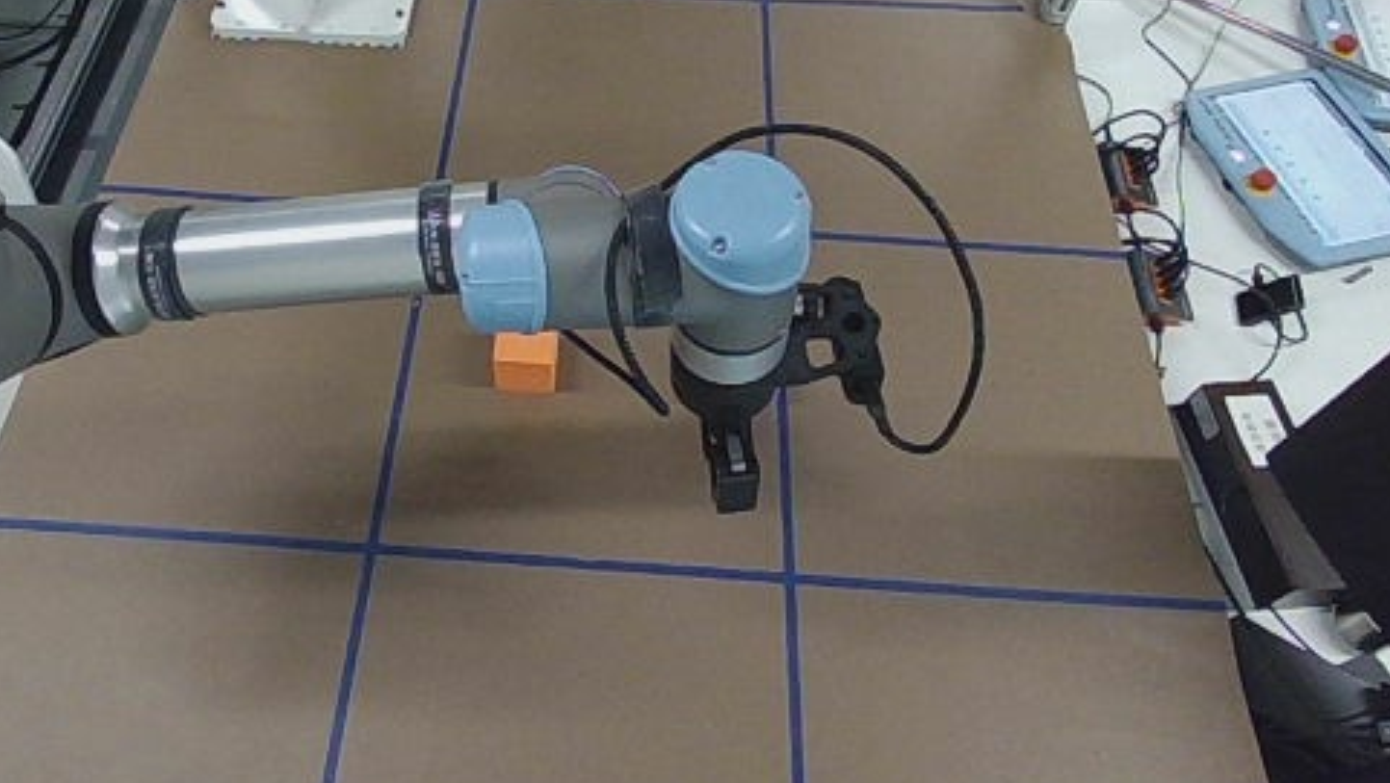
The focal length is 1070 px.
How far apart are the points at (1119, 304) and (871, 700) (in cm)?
53.4
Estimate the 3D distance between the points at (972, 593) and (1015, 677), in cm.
7.8
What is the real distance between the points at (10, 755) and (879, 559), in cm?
79.4
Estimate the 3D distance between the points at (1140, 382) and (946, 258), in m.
0.234
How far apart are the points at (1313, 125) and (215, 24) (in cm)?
147.7
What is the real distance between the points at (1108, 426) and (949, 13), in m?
0.616
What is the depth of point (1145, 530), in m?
1.030
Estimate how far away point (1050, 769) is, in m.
0.909
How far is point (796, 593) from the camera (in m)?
0.995
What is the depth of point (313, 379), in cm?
112.3
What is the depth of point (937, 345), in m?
1.150
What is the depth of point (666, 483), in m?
1.058
